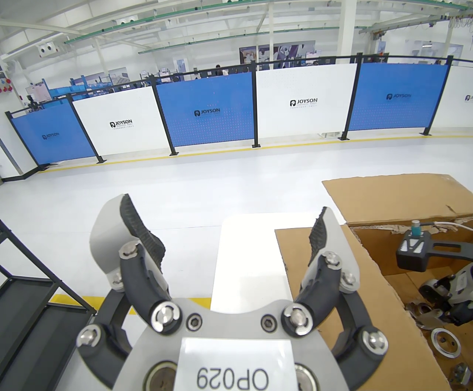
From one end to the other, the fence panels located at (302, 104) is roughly 136.8 cm.
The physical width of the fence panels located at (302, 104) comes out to 92.7 cm.
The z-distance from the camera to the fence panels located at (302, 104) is 256.3 cm.
